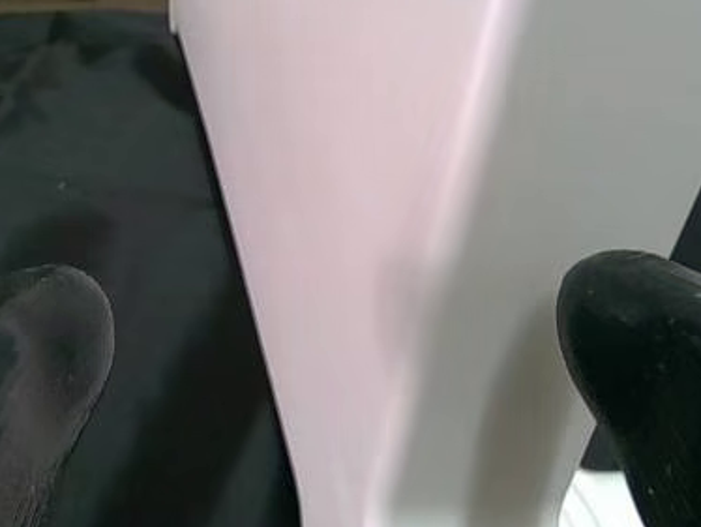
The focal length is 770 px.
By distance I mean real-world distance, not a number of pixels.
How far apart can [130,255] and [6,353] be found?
0.644 feet

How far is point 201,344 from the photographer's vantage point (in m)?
0.225

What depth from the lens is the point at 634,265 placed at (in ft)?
0.302

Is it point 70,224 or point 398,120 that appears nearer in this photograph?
point 398,120

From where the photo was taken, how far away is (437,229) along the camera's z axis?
0.104 m

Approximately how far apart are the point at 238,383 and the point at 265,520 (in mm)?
47

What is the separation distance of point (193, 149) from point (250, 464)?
189mm

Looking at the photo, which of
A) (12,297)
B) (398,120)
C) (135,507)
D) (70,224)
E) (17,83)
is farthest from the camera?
(17,83)

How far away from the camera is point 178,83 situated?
1.342 ft

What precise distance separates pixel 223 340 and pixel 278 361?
2.8 cm

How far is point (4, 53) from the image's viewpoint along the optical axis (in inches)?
17.13

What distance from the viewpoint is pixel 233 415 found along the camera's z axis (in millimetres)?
202

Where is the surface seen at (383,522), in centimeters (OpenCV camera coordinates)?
(0.6, 4.6, 13.8)

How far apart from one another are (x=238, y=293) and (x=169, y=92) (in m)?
0.190

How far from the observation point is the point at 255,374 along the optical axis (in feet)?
0.713

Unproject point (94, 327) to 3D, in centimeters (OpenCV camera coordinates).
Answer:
(-3.2, 0.8, 9.4)

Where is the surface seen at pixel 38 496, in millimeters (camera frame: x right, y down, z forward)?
(-33, 25, 77)

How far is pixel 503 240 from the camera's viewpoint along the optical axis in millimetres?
104

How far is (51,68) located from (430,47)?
14.69 inches

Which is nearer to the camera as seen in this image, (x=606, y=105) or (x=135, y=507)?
(x=606, y=105)

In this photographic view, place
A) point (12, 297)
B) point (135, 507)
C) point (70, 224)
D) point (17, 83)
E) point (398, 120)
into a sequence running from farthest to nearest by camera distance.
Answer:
1. point (17, 83)
2. point (70, 224)
3. point (135, 507)
4. point (398, 120)
5. point (12, 297)

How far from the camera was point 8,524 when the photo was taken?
68 millimetres

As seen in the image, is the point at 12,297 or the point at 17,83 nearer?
the point at 12,297
